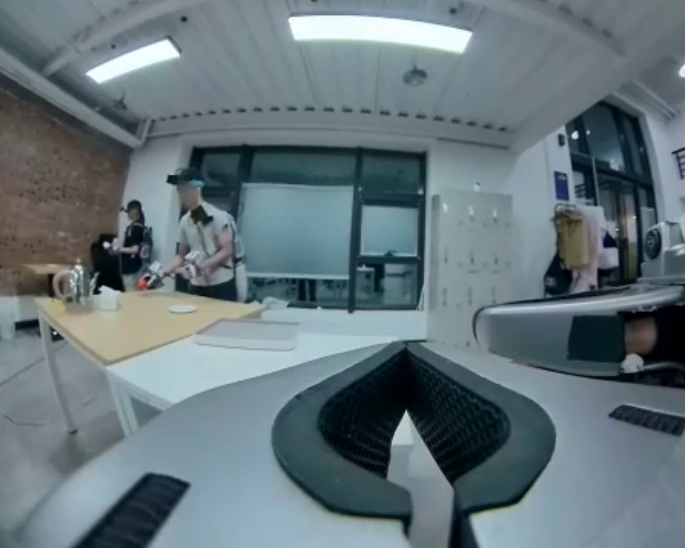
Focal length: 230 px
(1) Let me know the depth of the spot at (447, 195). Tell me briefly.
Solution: 7.1 ft or so.
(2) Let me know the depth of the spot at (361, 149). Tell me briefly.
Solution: 9.9 ft or so.
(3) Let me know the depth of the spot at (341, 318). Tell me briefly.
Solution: 9.8 ft or so.
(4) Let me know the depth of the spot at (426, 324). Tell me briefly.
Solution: 9.3 ft or so.
